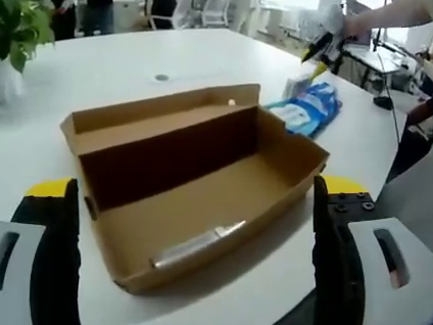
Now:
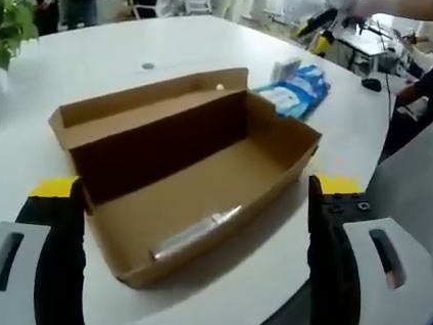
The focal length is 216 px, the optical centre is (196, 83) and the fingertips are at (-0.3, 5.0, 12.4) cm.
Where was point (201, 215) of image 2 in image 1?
[205, 227]
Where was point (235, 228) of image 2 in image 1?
[237, 242]
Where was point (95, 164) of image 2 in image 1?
[104, 171]
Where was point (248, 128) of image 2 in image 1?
[258, 144]
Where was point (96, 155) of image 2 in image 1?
[106, 163]
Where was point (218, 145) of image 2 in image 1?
[226, 160]
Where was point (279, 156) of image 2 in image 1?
[286, 173]
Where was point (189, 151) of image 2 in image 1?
[198, 164]
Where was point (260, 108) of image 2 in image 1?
[271, 125]
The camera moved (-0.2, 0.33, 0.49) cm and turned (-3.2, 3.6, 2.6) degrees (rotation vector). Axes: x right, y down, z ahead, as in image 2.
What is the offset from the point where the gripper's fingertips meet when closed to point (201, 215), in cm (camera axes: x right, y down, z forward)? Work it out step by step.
In image 1: (205, 227)
Lens distortion: too large to triangulate
Depth ≈ 23.7 cm
Right of the camera ≈ 0.6 cm
Down from the camera ≈ 16.6 cm
Offset = (right, down, depth) - fingertips = (0.6, 16.6, 23.7) - (-0.3, 5.0, 12.4) = (0.9, 11.6, 11.3) cm
Between the fingers? no
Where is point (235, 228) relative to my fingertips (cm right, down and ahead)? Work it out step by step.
In image 1: (237, 242)
Lens distortion: too large to triangulate
Depth ≈ 20.0 cm
Right of the camera ≈ 4.3 cm
Down from the camera ≈ 16.2 cm
Offset = (right, down, depth) - fingertips = (4.3, 16.2, 20.0) - (-0.3, 5.0, 12.4) = (4.6, 11.2, 7.6) cm
Between the fingers? no
